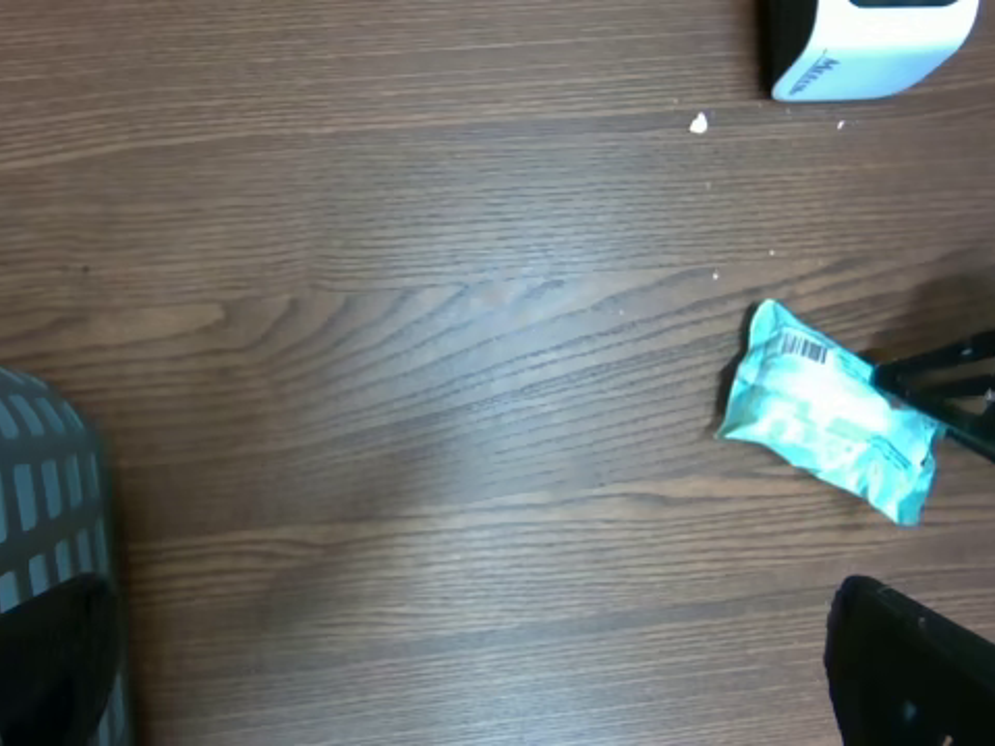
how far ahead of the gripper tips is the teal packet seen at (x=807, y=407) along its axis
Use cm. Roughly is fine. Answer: 26
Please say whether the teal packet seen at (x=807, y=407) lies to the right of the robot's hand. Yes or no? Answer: Yes
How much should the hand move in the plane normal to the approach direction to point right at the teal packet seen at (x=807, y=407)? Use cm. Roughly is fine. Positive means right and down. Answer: 19, 11
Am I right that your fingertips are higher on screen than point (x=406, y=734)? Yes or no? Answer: Yes
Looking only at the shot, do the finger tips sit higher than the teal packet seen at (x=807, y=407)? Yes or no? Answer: No
